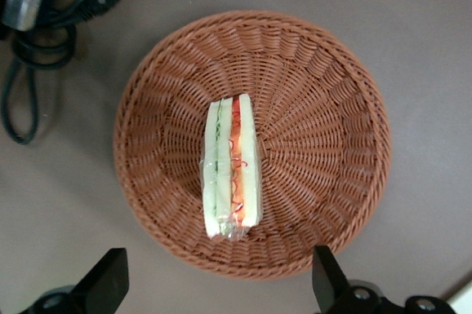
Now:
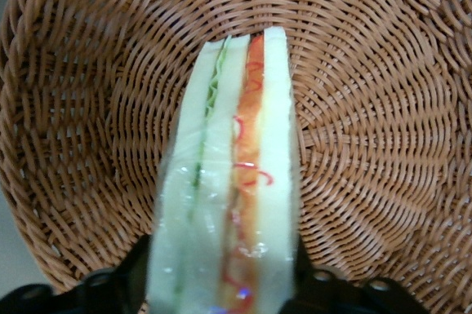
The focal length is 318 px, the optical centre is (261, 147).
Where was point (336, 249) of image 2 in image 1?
[290, 201]
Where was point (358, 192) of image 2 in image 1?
[296, 170]
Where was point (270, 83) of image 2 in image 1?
[244, 122]
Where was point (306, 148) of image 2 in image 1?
[266, 149]
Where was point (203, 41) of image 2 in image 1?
[210, 100]
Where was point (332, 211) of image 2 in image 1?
[284, 181]
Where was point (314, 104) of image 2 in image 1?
[268, 128]
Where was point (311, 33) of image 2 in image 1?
[263, 93]
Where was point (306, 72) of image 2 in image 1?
[262, 112]
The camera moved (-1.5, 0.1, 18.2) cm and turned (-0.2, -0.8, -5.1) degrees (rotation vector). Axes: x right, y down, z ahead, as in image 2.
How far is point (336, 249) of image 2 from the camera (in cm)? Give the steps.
Match in image 1: (290, 201)
Lens distortion: small
Without the rotation = (290, 201) rotated by (0.2, 0.8, 5.1) degrees = (290, 202)
Parallax in y = 202 - 249 = -47 px
Pixels from centre = 202 - 147 = 55 px
Depth = (focal length * move down - pixels from centre * move ahead) / parallax = (318 * 0.1 - 55 * 18.2) / (-47) = (31.8 - 1001) / (-47) = -969.2 / (-47) = 20.6 cm
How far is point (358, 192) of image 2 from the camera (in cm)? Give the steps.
Match in image 1: (296, 170)
Lens distortion: small
Without the rotation = (296, 170) rotated by (0.2, 0.8, 5.1) degrees = (298, 172)
Parallax in x = 298 - 358 = -60 px
Pixels from centre = 298 - 261 = 37 px
Depth = (focal length * move right - pixels from centre * move ahead) / parallax = (318 * (-1.5) - 37 * 18.2) / (-60) = (-477 - 673.4) / (-60) = -1150.4 / (-60) = 19.2 cm
